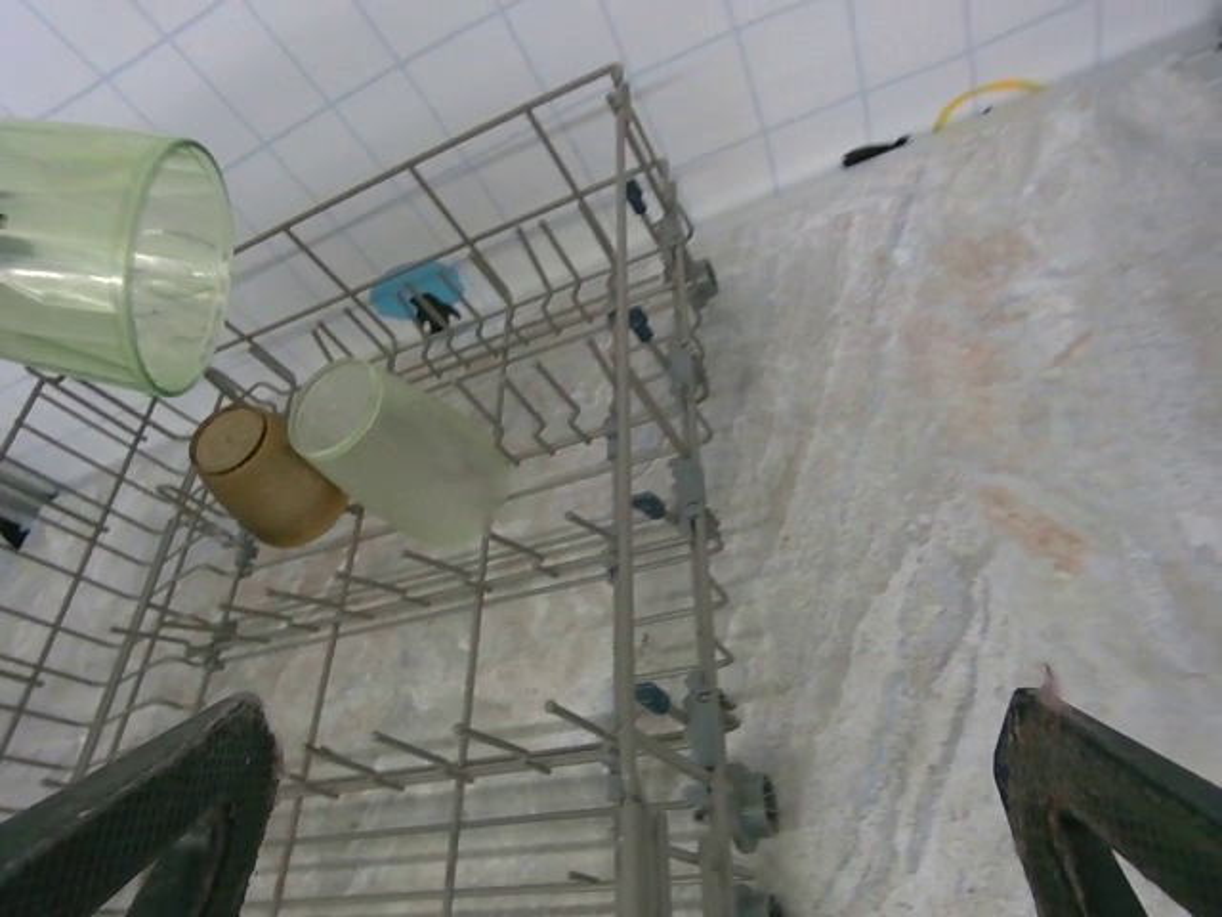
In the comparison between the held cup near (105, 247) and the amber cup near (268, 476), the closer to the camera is the held cup.
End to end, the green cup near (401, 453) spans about 13.3 cm.
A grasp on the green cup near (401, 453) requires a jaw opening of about 7.2 cm.
